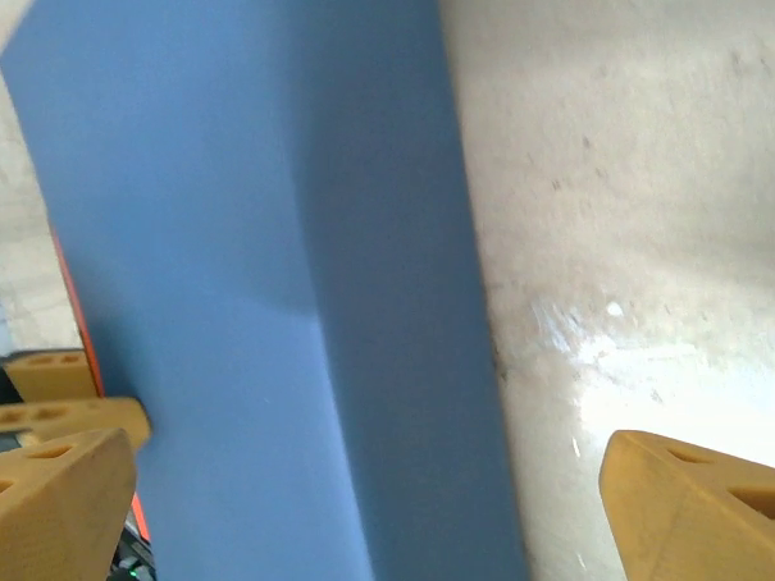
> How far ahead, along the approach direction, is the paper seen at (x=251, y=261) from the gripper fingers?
0.041 m.
